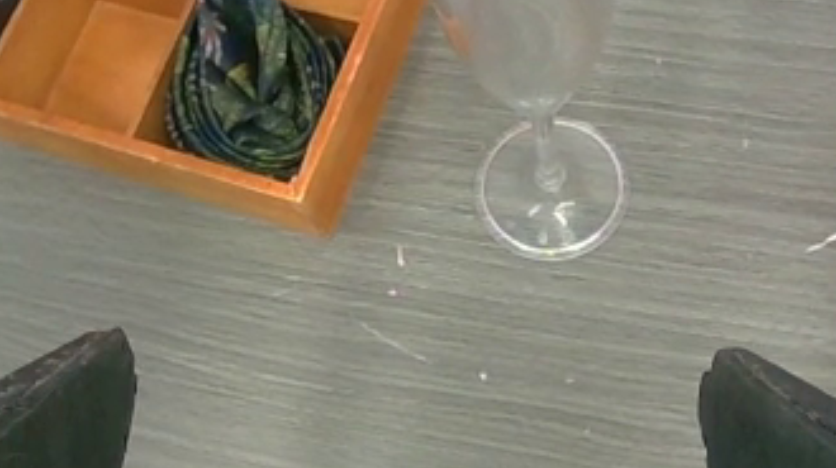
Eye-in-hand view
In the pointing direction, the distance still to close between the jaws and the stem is 22.7cm.
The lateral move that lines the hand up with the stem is 5.4cm right.
